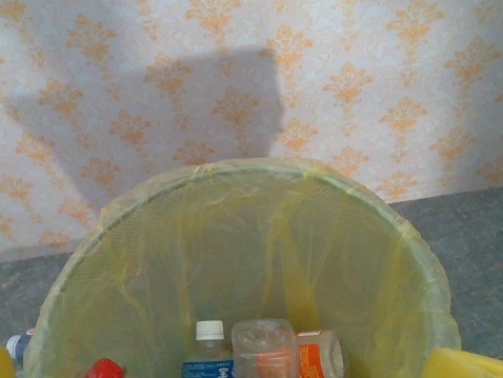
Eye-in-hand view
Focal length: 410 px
**Question:** After giving the photo a quarter turn to the left, is the gripper above or below the orange-labelled bottle at (320, 358)?
**Answer:** below

**Question:** To tap the orange-labelled bottle at (320, 358) on the edge nearest to the gripper, which edge should the gripper aim for, left or right as seen by the camera?
**Answer:** left

